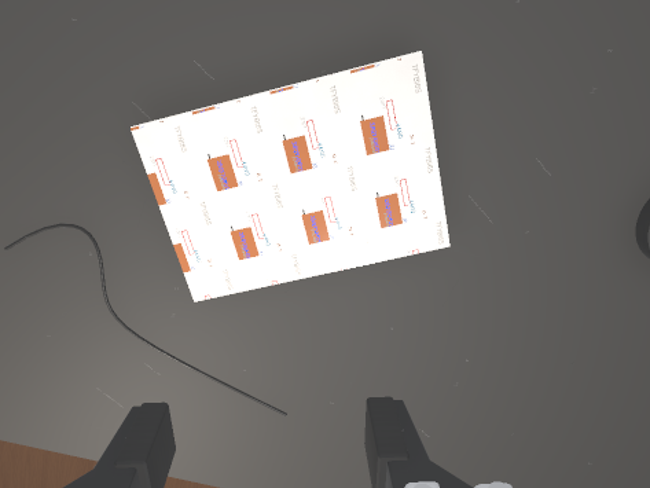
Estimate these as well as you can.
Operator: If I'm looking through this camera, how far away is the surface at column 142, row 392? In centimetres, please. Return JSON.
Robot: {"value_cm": 49.1}
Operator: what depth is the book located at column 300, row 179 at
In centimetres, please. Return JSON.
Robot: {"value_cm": 37.9}
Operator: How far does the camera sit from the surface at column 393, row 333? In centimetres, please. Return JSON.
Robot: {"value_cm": 47.1}
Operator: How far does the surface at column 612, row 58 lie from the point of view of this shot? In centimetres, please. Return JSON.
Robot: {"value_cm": 38.5}
